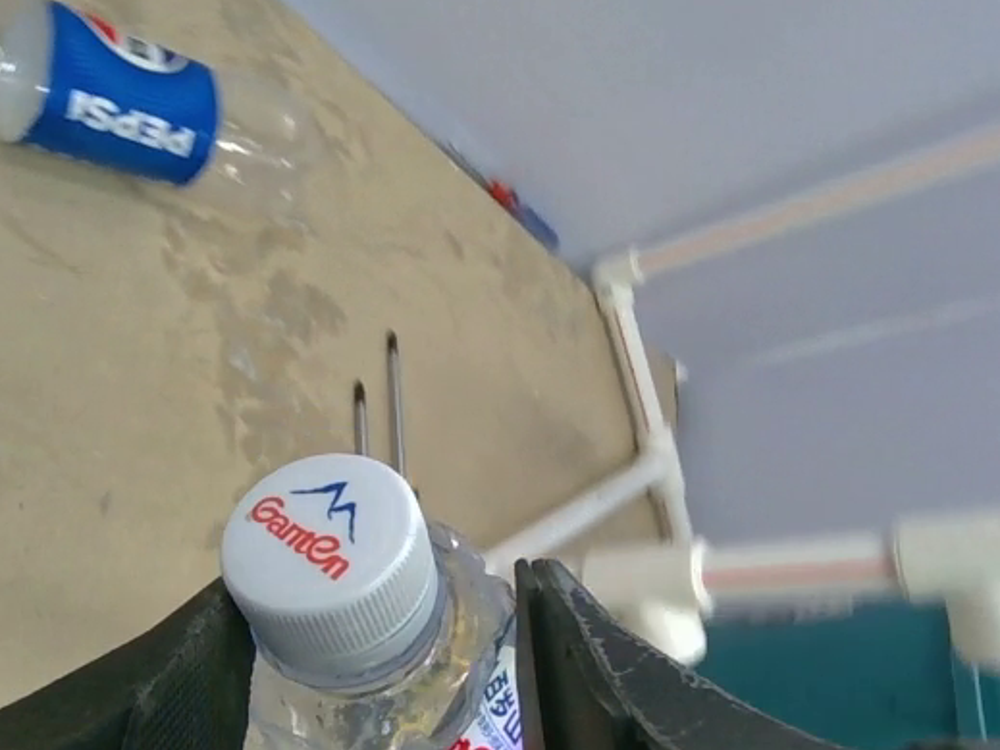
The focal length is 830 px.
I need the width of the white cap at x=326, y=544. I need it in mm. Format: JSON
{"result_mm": 29}
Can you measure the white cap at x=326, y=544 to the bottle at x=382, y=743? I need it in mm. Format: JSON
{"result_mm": 40}
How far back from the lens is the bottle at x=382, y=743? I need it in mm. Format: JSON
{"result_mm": 137}
